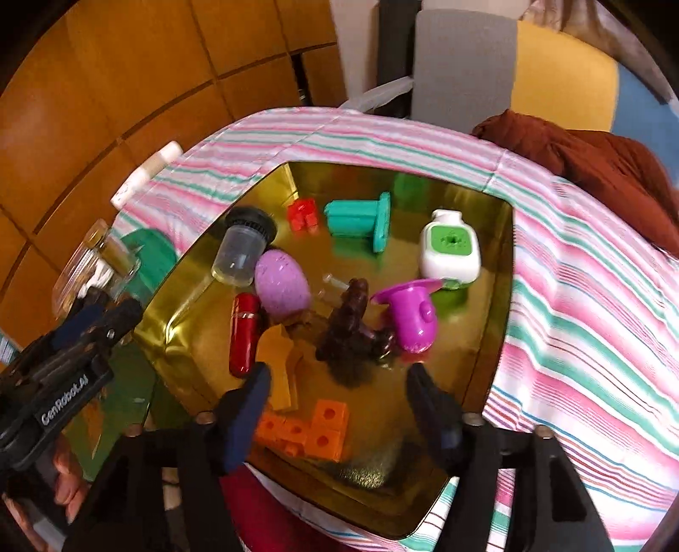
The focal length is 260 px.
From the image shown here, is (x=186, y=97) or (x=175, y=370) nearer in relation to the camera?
(x=175, y=370)

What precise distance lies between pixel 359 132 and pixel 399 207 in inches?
9.82

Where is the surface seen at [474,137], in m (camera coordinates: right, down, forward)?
(0.250, -0.292, 0.366)

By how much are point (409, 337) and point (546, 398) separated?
0.13 m

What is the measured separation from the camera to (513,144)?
0.33 metres

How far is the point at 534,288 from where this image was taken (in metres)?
0.20

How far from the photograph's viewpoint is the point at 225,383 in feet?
0.66

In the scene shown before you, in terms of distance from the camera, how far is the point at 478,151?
0.33 metres

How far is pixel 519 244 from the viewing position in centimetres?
22.4

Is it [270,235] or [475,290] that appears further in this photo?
[270,235]

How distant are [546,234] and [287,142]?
0.47 metres

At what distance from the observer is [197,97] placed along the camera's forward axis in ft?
1.87

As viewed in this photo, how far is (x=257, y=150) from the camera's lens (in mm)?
451

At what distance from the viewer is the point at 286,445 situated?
160mm

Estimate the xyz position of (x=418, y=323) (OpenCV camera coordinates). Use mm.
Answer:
(54, 18, 171)

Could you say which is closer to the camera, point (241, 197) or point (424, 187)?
point (424, 187)

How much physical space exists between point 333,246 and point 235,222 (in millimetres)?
102

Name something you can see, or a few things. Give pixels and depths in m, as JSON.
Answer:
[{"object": "red capsule", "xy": [245, 333], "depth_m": 0.203}, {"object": "purple egg", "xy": [282, 283], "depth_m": 0.211}, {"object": "gold tray", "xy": [467, 365], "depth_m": 0.176}, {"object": "teal spool", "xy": [361, 221], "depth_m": 0.238}]
